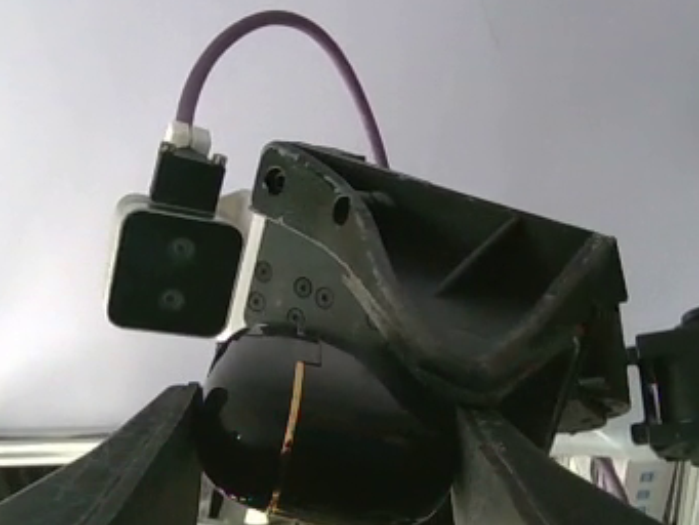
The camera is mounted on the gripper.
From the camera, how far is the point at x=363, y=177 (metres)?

0.224 metres

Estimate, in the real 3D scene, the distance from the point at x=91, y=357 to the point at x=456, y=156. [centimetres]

44.8 centimetres

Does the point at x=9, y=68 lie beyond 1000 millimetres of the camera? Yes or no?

no

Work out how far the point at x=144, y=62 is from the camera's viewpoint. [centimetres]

72.3 centimetres

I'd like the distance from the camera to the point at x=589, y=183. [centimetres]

74.4 centimetres

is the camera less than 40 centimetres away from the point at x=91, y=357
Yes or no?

no

